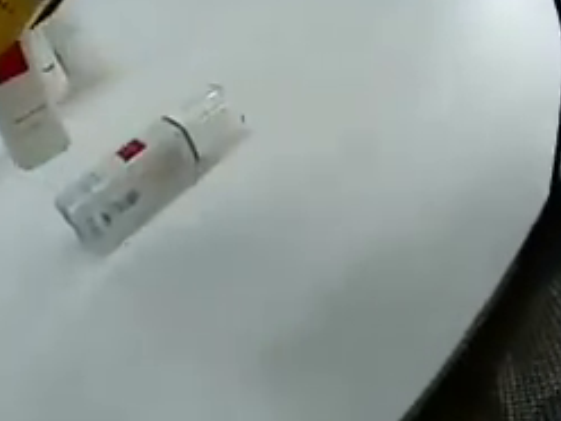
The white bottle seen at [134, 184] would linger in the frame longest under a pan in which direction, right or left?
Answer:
left
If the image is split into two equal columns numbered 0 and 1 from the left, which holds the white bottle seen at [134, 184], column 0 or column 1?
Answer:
column 0
